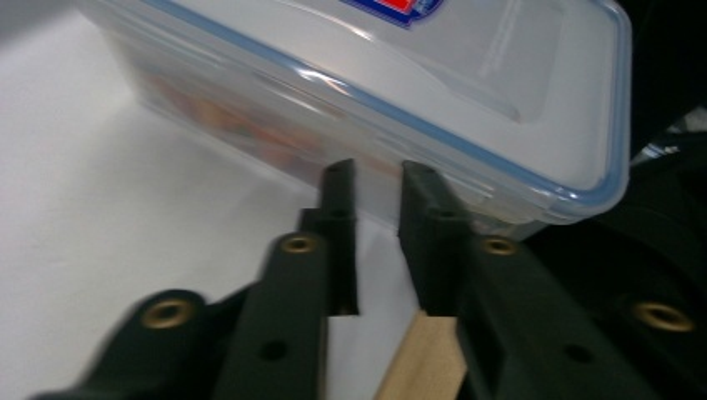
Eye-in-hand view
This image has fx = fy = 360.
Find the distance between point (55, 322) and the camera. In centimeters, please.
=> 12.1
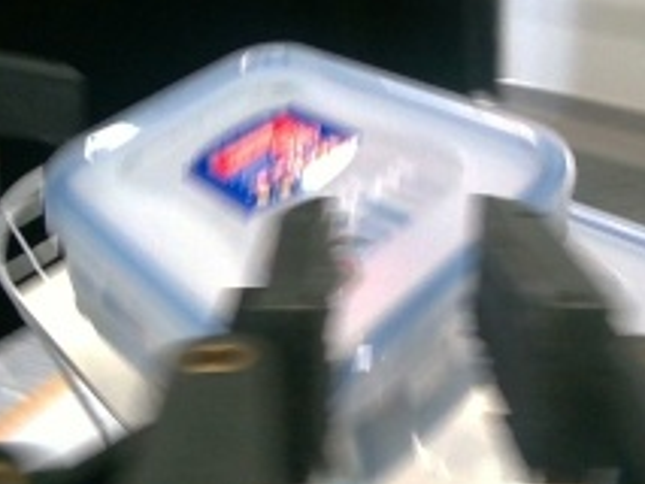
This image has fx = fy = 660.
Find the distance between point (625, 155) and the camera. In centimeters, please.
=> 164.2
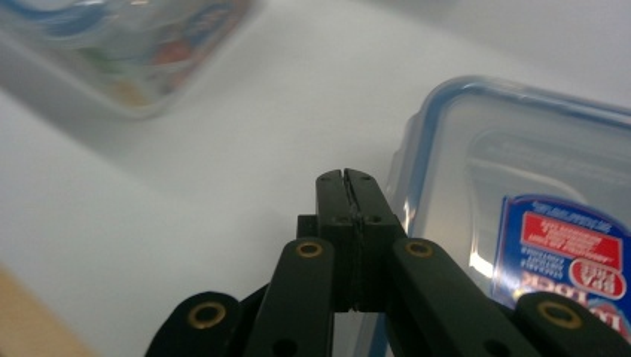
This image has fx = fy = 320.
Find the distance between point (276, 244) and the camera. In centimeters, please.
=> 14.7
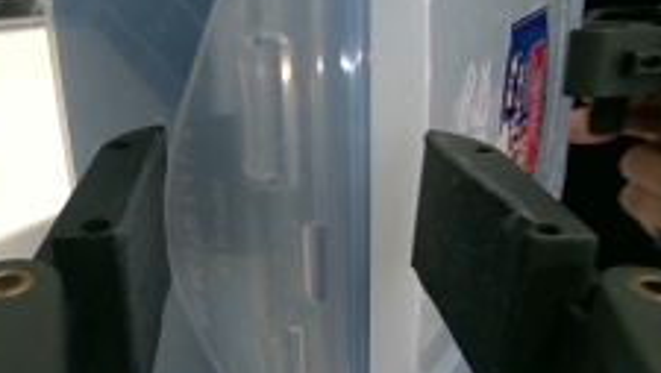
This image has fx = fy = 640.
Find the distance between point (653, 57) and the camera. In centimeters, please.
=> 23.9
